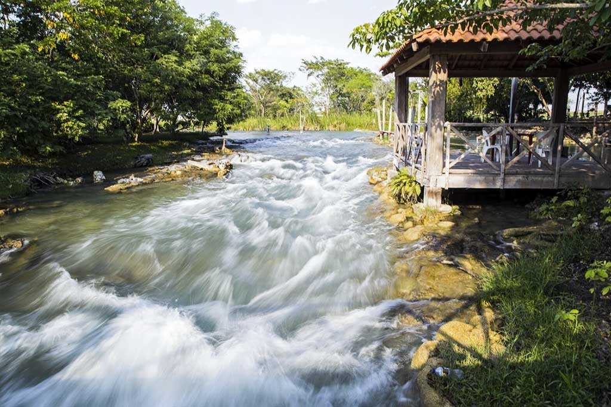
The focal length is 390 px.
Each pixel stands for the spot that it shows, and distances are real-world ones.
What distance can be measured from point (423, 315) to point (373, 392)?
4.54 feet

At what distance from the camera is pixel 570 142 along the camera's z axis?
20.6 metres

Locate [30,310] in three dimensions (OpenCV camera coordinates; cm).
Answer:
(-394, 154, 564)

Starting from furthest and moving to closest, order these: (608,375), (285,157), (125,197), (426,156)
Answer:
1. (285,157)
2. (125,197)
3. (426,156)
4. (608,375)

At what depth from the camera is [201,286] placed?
6.31 m

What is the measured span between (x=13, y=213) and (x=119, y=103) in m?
7.92

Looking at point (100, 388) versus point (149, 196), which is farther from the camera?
point (149, 196)

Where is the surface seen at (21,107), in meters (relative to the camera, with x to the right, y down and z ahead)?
(-8.69, -2.93, 12.04)

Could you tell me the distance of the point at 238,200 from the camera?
12180mm

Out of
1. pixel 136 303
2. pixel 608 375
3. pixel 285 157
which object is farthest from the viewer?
pixel 285 157

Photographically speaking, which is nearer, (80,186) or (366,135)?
(80,186)

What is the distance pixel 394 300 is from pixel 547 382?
233 centimetres

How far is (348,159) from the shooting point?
20.6m

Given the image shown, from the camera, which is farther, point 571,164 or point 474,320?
point 571,164

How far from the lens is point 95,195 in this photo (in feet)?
42.0

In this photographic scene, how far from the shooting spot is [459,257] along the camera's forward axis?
6.28 meters

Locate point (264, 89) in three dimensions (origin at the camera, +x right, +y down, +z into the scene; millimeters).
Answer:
(-6541, -17976, 62156)

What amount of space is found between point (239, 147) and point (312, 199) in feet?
58.1

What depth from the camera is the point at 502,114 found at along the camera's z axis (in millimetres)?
33062

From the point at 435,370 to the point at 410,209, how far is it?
233 inches

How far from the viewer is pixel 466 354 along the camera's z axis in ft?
12.1

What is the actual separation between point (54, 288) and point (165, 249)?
206 centimetres

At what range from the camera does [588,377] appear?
3.14 m
